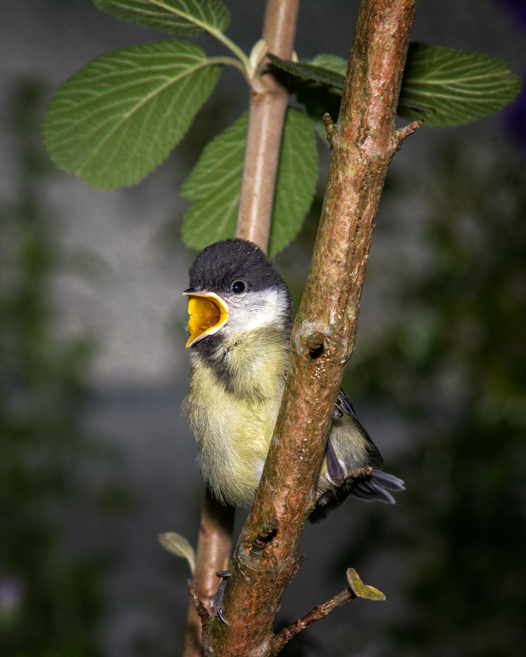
**Question:** Depth estimate for the green leaf near (128,111), please. (in cm) Format: JSON
**Answer:** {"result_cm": 23.0}

**Question:** depth of the fledgling great tit
(in cm) Format: JSON
**Answer:** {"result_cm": 22.9}

**Question:** From the camera, how far is the spot at (288,509), in cm? Format: JSON
**Answer:** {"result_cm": 18.3}

